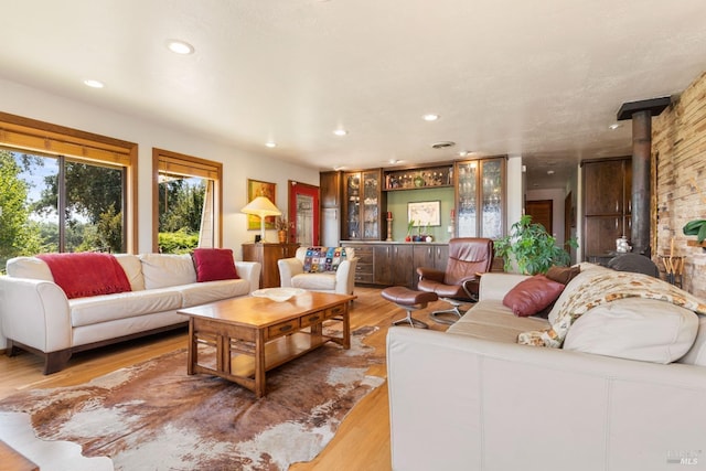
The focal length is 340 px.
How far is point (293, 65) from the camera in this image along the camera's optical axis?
258 cm

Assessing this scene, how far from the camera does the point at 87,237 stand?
3.64 metres

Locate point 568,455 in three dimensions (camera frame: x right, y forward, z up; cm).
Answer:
(63, 99, -64)

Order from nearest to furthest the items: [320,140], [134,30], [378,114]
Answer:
[134,30], [378,114], [320,140]

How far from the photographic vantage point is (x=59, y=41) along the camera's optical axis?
2.27m

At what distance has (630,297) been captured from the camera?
1.18 meters

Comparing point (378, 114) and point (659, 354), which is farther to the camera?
point (378, 114)

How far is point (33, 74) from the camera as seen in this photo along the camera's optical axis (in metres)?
2.78

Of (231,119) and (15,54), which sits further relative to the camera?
(231,119)

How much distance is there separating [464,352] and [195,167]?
4.50 m

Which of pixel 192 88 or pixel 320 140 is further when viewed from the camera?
pixel 320 140

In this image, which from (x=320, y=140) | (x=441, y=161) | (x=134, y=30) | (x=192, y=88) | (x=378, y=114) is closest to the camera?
(x=134, y=30)

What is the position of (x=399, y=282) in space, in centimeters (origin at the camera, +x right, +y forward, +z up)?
(86, 623, -87)

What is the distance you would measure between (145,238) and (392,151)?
3.63 m

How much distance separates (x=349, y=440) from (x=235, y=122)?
3550mm

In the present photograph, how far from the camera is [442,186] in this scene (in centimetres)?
638

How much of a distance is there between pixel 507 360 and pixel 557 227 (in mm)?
9294

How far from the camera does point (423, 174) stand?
6504 mm

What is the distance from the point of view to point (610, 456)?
0.95 meters

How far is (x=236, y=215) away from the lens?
523cm

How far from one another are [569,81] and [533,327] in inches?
83.6

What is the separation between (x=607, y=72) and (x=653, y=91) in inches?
28.6

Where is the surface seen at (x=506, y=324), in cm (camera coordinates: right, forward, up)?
(94, 208, -55)
